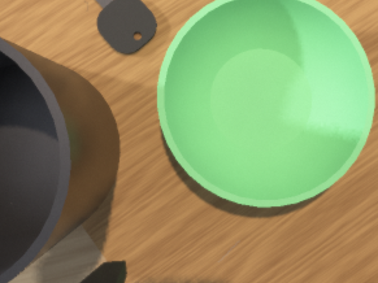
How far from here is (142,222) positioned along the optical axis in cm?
27.8

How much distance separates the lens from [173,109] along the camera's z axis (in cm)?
25.4

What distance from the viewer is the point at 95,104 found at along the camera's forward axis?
239mm

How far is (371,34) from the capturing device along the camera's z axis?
0.274m

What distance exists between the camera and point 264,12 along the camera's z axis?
0.256m

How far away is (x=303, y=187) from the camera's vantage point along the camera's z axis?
250 mm
